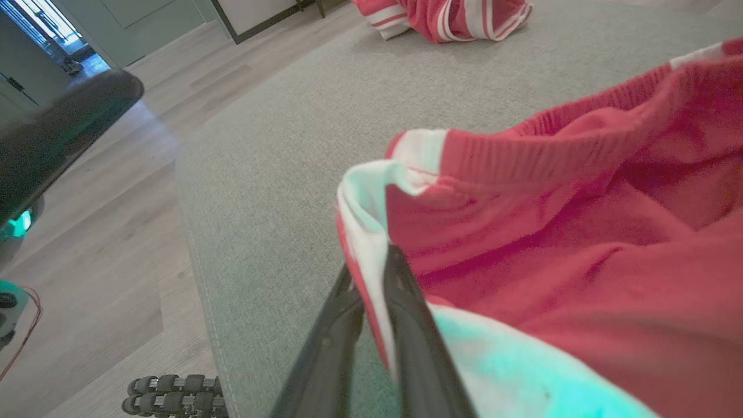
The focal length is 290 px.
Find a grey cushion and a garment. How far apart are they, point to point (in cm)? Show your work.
Grey cushion: pixel (372, 87), depth: about 26.1 cm
Garment: pixel (462, 21), depth: about 24.0 cm
Difference across the image: about 9.1 cm
Depth difference = 26.1 - 24.0 = 2.1 cm
Total distance = sqrt(difference across the image^2 + depth difference^2) = sqrt(9.1^2 + 2.1^2) = 9.3 cm
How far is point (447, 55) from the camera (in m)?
0.255
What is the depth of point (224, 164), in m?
0.287
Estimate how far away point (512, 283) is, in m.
0.129
